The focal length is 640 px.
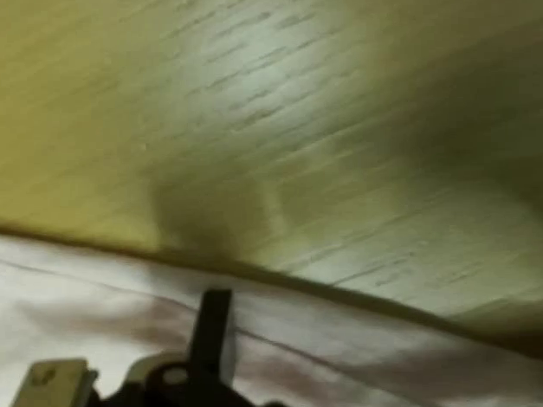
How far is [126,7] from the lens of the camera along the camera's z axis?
14.5cm

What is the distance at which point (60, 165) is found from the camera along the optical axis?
0.16 meters

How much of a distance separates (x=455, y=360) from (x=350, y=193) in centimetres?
5.3

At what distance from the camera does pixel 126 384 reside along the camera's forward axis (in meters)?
0.12

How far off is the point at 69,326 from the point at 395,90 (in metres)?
0.11

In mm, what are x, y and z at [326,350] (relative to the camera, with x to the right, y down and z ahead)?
(15, 39, 167)

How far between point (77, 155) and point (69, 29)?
2.9cm

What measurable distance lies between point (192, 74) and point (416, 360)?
0.09 m

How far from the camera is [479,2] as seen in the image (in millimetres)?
134

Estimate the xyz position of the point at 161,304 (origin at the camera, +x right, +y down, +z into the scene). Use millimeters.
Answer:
(-29, 27, 168)

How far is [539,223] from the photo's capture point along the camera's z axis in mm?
149

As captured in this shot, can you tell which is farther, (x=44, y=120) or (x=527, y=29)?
(x=44, y=120)

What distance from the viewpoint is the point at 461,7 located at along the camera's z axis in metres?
0.14

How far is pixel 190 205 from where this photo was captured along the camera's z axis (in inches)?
6.28

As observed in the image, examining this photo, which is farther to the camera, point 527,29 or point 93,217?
point 93,217

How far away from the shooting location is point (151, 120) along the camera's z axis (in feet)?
0.50

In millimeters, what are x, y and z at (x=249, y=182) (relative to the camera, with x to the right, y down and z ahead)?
(-5, -5, 155)

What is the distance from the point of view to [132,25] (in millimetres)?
146

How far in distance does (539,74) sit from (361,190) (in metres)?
0.05
